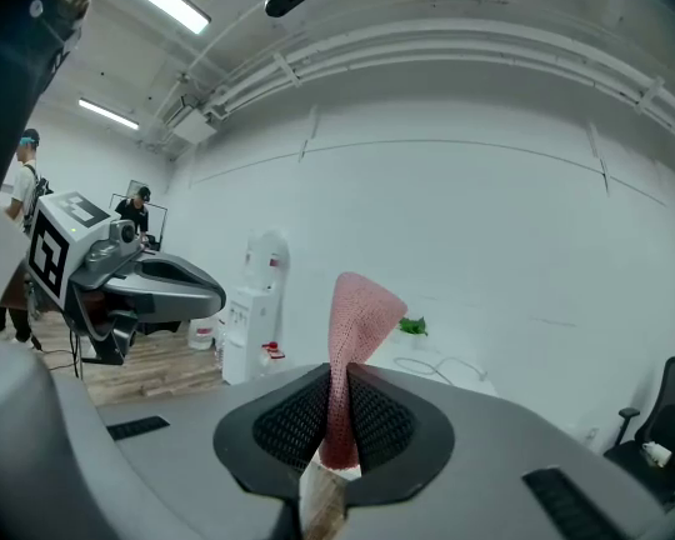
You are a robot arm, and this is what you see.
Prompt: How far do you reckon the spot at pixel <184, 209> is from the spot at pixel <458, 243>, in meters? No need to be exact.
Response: approximately 4.00 m

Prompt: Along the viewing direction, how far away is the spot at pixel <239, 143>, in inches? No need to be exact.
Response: approximately 90 in

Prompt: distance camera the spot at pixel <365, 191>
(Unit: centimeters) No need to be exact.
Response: approximately 137 cm

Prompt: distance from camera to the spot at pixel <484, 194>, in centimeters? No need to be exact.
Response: approximately 102 cm

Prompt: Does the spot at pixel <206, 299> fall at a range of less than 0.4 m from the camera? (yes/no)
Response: yes

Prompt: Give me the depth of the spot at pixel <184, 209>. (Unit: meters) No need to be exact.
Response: approximately 2.79 m

